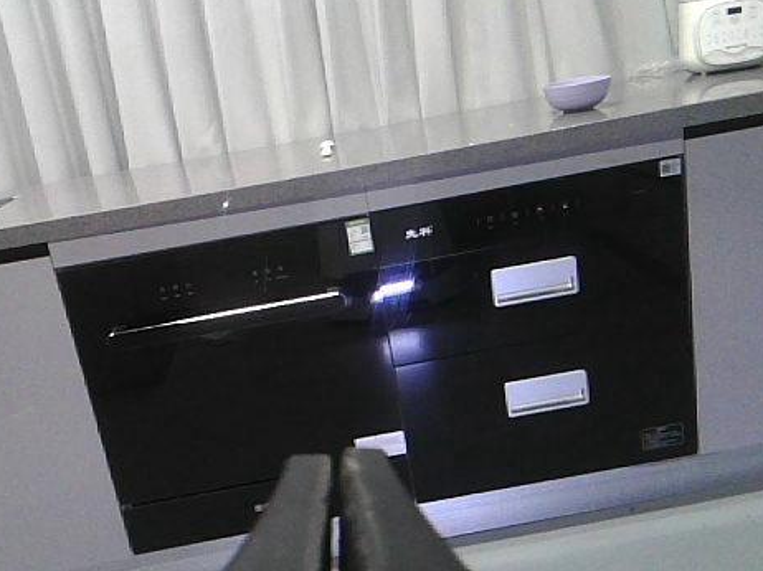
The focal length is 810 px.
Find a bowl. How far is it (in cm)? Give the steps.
Position in the image: (577, 94)
Edge pixels: (547, 99), (607, 89)
Apparent size = √((607 − 547)² + (99 − 89)²) = 61 px
True size ≈ 11.3 cm
Distance from the camera = focal length × true size / apparent size = 810 × 11.3 / 61 = 150.0 cm
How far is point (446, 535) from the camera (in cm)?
170.0
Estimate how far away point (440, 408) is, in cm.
161.3
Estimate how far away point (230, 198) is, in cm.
146.7
